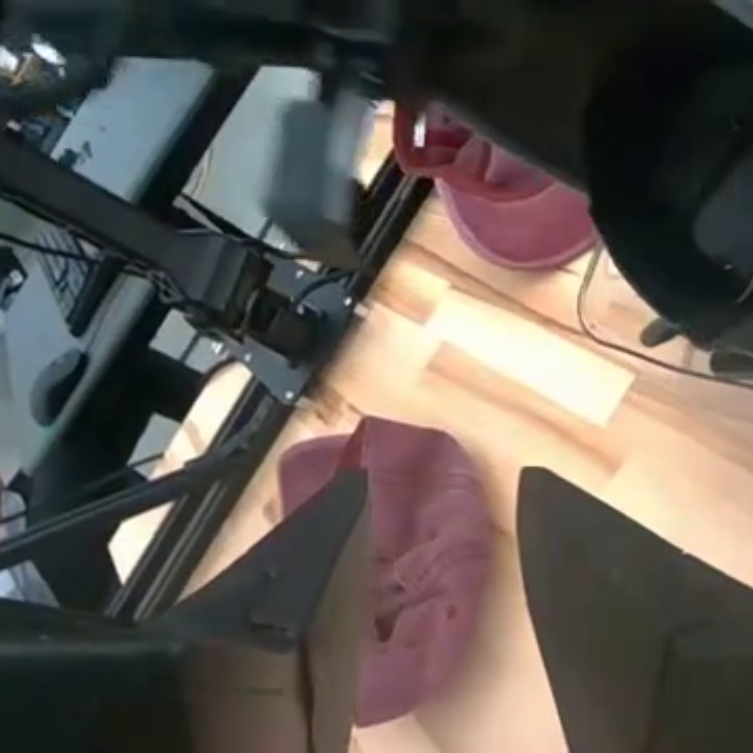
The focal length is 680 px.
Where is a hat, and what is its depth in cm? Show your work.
Pixel: (425, 490)
Edge pixels: (359, 427), (445, 681)
Size in pixels = sqrt((445 - 359)^2 + (681 - 427)^2) = 268 px
Real size: about 18.3 cm
Depth = focal length * real size / size in pixels = 680 * 18.3 / 268 = 46.4 cm
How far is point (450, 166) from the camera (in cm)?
60.9
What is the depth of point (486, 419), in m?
0.514
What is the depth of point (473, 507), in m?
0.464
